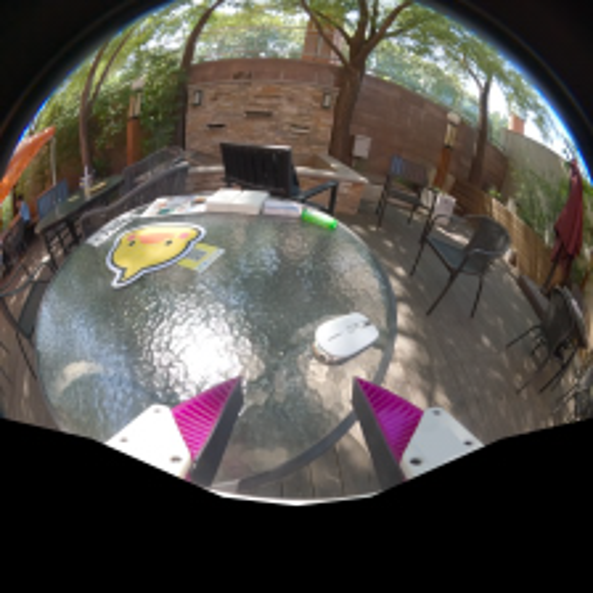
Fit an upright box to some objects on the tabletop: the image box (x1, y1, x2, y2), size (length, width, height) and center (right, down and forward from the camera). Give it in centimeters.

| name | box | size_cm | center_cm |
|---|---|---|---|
| white computer mouse | [315, 312, 379, 363] | [9.2, 5.5, 1.9] | [6.4, 5.6, 30.0] |

